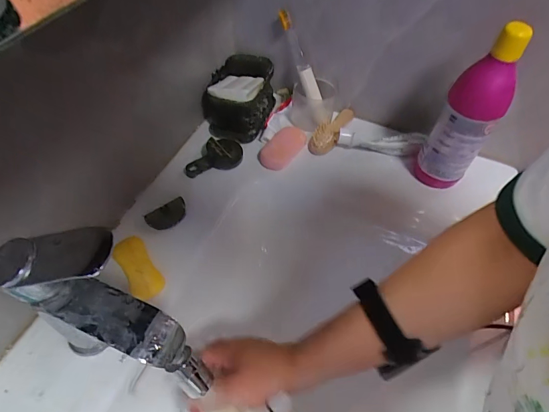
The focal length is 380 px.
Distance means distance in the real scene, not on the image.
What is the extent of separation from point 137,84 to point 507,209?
0.624 metres

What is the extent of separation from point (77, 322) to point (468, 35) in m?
0.569

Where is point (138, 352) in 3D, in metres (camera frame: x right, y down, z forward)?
(-0.106, 0.114, 0.291)

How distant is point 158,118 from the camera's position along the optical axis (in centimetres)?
74.0

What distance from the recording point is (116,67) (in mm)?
656

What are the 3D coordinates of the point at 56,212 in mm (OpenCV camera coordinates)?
(-270, 8, 465)

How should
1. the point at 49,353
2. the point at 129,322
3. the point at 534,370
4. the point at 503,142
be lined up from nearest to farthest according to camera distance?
the point at 534,370
the point at 129,322
the point at 49,353
the point at 503,142

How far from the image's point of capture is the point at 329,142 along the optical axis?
60.7 centimetres

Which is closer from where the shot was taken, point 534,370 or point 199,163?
point 534,370

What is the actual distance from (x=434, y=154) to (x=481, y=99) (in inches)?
4.05

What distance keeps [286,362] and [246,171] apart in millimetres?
316

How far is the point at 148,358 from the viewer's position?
0.957ft

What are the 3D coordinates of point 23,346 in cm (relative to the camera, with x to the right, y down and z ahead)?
(-27.1, 15.2, 40.5)

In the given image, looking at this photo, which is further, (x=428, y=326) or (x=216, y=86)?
(x=216, y=86)

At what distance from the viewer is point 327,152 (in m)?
0.609

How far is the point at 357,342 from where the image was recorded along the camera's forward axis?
13.79 inches

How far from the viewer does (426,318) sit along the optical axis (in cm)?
32.8

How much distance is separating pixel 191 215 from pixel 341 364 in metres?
0.282

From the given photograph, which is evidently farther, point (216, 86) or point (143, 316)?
point (216, 86)

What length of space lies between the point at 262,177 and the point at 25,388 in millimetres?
389

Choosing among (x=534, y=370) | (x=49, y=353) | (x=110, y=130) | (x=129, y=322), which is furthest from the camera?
(x=110, y=130)

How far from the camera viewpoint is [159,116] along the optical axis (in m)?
0.736

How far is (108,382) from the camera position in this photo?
40.0 cm
